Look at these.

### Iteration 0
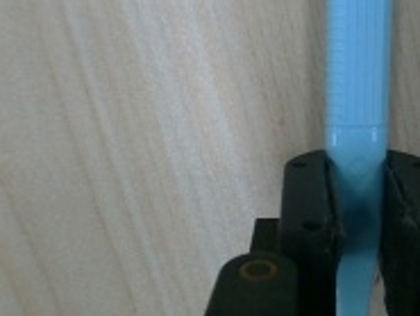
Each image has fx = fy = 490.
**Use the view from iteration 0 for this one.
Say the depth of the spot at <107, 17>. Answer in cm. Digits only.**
11

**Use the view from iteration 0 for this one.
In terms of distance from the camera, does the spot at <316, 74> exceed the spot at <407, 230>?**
yes


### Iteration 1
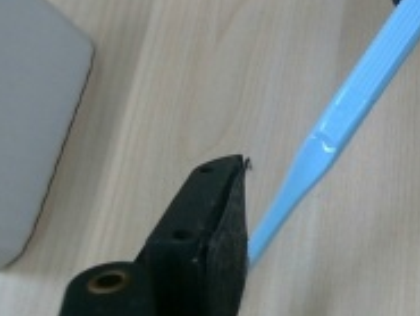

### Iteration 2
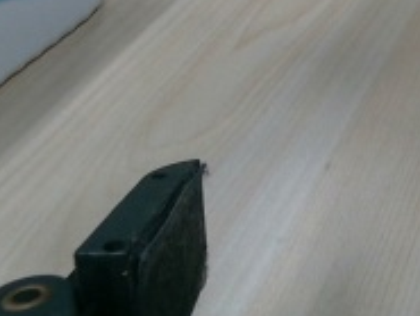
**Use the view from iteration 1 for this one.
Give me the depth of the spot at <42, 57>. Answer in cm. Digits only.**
28

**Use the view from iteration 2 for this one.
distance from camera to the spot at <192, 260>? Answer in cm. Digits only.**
9


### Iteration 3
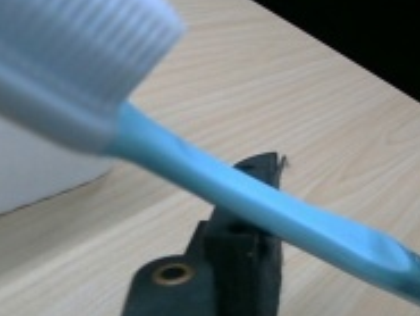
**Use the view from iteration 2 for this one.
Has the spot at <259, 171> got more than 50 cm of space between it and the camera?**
no

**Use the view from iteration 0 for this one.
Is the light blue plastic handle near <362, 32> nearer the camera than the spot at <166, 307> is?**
yes


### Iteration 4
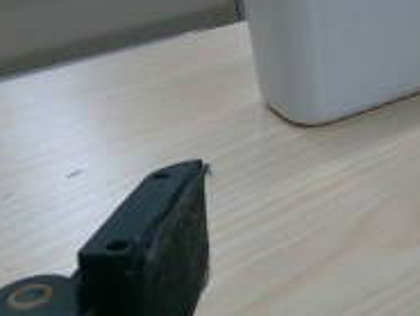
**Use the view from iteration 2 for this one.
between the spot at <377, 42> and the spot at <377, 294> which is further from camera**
spot at <377, 42>

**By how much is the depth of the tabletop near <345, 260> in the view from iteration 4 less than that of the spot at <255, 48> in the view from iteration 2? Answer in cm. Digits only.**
6

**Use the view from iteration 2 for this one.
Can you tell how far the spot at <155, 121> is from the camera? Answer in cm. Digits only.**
22

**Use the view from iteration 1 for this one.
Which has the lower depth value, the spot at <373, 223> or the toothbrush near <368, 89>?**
toothbrush near <368, 89>

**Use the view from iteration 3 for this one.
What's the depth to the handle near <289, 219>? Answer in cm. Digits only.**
8

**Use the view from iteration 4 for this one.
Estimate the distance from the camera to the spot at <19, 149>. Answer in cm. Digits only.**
32

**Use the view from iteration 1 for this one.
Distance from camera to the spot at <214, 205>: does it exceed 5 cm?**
yes

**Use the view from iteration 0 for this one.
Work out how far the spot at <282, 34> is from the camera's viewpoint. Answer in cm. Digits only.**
10

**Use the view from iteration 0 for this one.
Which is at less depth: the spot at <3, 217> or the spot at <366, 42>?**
spot at <366, 42>

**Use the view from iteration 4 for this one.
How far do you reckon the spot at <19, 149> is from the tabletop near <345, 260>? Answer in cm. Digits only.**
22

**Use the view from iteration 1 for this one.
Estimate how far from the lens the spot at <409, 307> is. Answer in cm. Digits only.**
18

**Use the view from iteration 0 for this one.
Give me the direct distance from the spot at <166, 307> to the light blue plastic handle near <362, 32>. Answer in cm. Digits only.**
8

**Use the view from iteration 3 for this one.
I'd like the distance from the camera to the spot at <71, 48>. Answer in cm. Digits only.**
7

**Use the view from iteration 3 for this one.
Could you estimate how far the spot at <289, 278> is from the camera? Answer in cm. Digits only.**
27

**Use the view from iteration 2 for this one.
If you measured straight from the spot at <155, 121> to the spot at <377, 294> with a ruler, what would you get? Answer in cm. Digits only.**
12

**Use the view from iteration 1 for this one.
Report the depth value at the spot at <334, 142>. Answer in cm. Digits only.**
15

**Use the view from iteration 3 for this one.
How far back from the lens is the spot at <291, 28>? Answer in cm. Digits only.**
57

